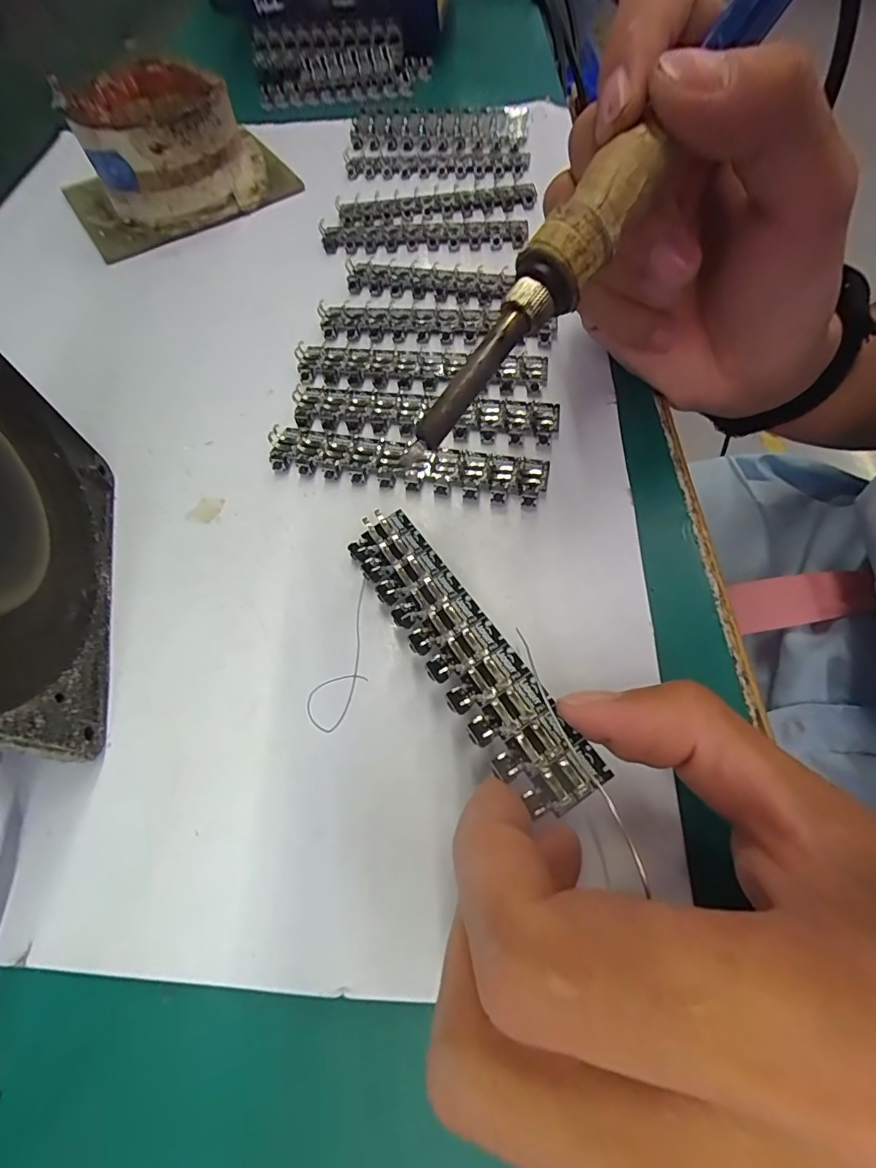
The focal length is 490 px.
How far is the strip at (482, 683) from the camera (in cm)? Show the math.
Opposite edges: (364, 520), (587, 798)
Physical span ~ 10.7 cm
Apparent span = sqrt((587 - 364)**2 + (798 - 520)**2) = 356 px
Depth = focal length * physical span / apparent span = 490 * 10.7 / 356 = 14.7 cm
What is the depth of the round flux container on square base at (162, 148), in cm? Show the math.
Opposite edges: (91, 240), (290, 168)
Physical span ~ 12.0 cm
Apparent span = sqrt((290 - 91)**2 + (240 - 168)**2) = 212 px
Depth = focal length * physical span / apparent span = 490 * 12.0 / 212 = 27.7 cm
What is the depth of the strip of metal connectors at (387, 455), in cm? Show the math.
Opposite edges: (269, 450), (547, 485)
Physical span ~ 11.0 cm
Apparent span = sqrt((547 - 269)**2 + (485 - 450)**2) = 280 px
Depth = focal length * physical span / apparent span = 490 * 11.0 / 280 = 19.2 cm
